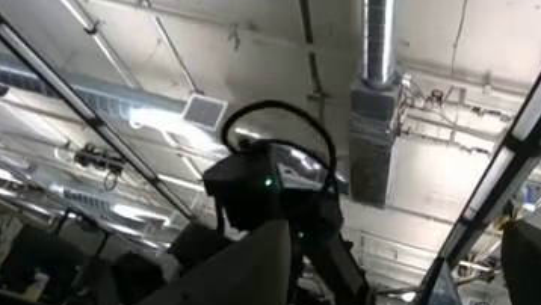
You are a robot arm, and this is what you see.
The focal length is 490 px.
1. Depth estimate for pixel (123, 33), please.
11.9 feet
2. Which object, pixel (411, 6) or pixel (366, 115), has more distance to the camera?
pixel (366, 115)
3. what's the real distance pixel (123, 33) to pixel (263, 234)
12.4 feet
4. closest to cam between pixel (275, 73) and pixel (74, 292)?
pixel (275, 73)
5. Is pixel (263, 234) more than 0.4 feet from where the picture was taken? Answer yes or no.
no
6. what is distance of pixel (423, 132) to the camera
11.1 feet
